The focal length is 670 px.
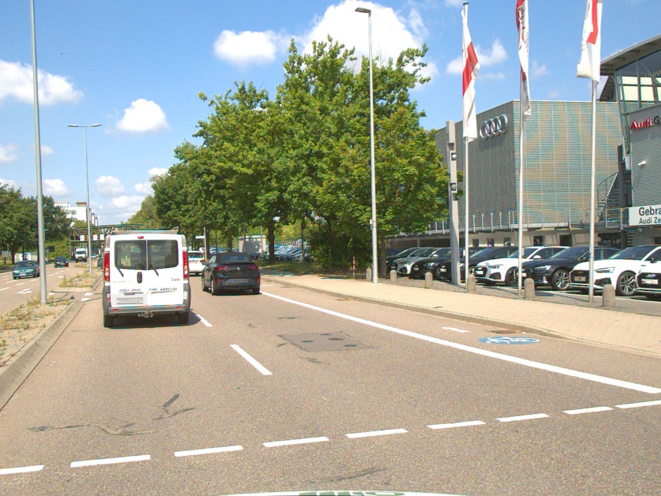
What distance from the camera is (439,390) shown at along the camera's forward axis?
728 cm

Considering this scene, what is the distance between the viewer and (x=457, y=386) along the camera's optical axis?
24.5 feet

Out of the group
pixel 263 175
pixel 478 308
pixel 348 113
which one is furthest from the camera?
pixel 263 175

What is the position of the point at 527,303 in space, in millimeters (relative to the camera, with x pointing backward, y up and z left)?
(-15817, -1248, -4647)

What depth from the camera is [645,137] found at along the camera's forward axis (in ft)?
127

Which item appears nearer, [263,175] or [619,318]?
[619,318]

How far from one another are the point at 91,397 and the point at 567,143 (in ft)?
168

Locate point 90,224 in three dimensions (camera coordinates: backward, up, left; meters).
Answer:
(-47.65, 1.62, 17.30)

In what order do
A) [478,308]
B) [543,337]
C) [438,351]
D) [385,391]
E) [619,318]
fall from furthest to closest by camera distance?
1. [478,308]
2. [619,318]
3. [543,337]
4. [438,351]
5. [385,391]

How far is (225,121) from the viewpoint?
3722 centimetres

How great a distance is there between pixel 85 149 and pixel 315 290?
28.6 meters

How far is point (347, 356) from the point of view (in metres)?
9.75

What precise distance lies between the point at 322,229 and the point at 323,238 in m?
0.60

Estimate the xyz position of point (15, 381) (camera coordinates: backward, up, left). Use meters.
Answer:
(-7.85, -1.51, 3.74)

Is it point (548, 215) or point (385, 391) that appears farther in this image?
point (548, 215)

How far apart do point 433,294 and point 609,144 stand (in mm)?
40744

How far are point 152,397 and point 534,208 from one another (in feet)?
159

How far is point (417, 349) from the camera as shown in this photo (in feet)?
34.1

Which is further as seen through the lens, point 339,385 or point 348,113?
point 348,113

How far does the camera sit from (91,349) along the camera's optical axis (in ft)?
36.6

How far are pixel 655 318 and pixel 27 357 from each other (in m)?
10.6

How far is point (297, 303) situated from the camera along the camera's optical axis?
20415 mm

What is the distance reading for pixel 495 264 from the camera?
23843 millimetres
